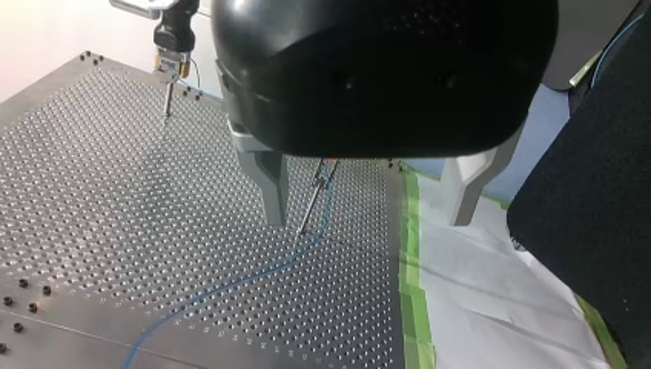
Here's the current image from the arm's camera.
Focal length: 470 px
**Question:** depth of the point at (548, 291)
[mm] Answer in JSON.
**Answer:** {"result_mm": 1005}

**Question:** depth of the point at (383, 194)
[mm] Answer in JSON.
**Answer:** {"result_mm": 1061}

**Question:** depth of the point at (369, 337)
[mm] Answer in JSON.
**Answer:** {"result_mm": 723}

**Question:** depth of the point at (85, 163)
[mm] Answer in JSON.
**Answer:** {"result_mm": 812}

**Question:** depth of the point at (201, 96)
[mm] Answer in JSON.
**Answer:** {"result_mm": 1132}

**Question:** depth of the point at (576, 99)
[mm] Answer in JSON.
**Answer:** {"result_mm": 1482}

